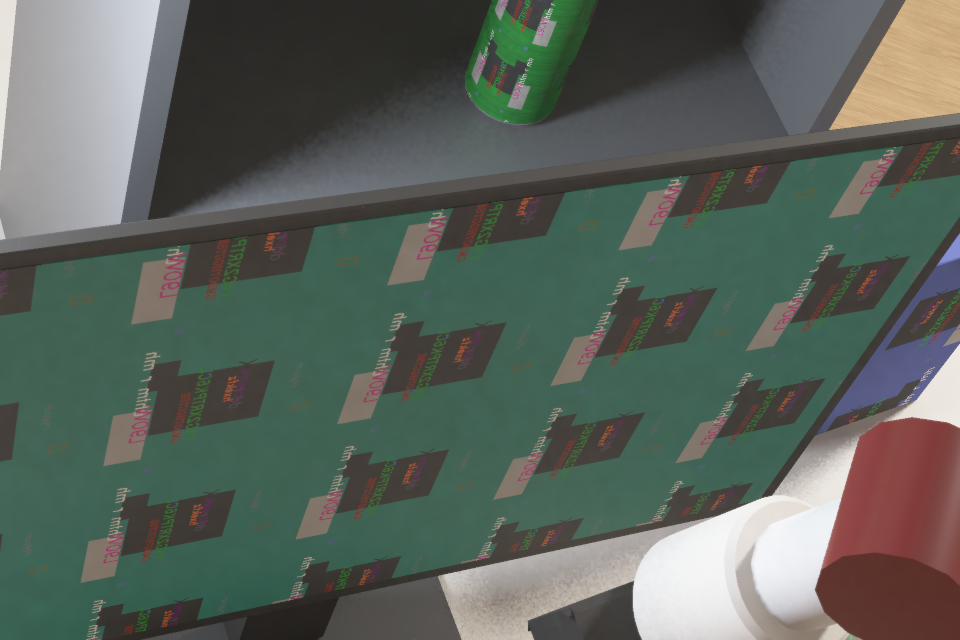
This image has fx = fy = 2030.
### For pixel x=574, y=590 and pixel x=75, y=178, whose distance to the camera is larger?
pixel x=574, y=590

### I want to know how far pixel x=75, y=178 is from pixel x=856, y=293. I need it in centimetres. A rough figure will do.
42

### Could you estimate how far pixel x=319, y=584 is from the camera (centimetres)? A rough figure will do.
111

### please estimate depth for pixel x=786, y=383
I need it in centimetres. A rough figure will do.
110

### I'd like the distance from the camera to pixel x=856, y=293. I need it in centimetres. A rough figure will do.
104

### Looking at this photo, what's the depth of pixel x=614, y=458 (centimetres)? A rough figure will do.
111

